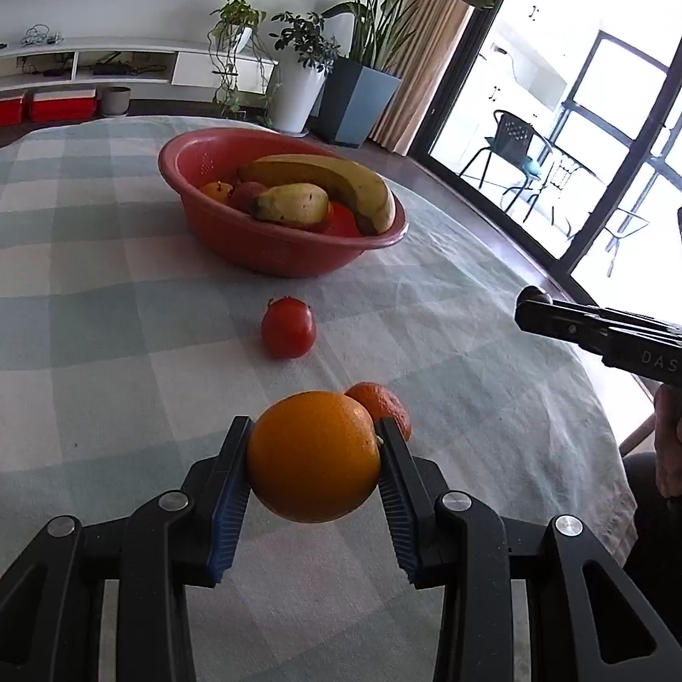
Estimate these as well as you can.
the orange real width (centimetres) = 3.5
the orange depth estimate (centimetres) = 9.1
